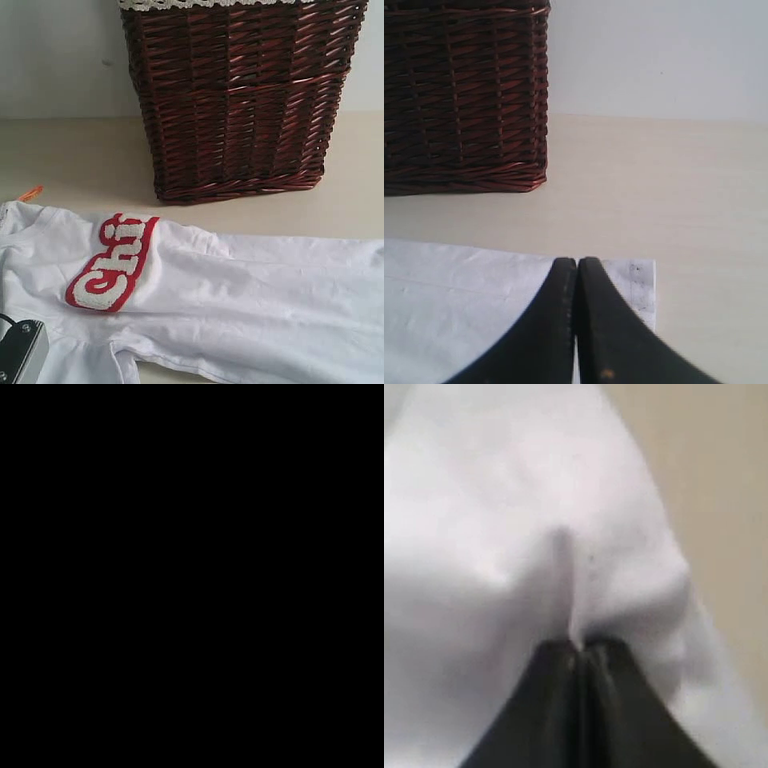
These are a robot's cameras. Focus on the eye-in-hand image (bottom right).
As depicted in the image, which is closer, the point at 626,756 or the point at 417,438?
the point at 626,756

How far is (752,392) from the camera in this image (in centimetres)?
15.3

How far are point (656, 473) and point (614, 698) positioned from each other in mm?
63

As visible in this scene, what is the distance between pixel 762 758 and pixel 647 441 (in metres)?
0.069

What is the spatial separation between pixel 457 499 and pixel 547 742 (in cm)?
5.7

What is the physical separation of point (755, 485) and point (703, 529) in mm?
16

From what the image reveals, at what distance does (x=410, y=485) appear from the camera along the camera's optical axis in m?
0.129

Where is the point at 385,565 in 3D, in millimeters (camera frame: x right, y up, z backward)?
(-33, 2, -123)

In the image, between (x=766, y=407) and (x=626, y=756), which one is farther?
(x=766, y=407)

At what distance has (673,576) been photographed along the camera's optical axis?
144 mm

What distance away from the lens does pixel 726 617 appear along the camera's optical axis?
0.151m

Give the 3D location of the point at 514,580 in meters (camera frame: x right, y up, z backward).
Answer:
(-0.011, -0.001, -0.126)

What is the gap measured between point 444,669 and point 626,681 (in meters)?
0.040

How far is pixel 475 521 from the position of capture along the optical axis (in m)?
0.128

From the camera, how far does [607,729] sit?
9.0 cm

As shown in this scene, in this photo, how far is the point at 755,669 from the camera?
15.3cm

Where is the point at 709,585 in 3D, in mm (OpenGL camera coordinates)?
(28, -2, -150)

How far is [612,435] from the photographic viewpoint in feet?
0.466

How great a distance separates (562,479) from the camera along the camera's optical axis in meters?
0.135

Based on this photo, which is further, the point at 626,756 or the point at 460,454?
the point at 460,454

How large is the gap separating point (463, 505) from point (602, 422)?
0.112ft
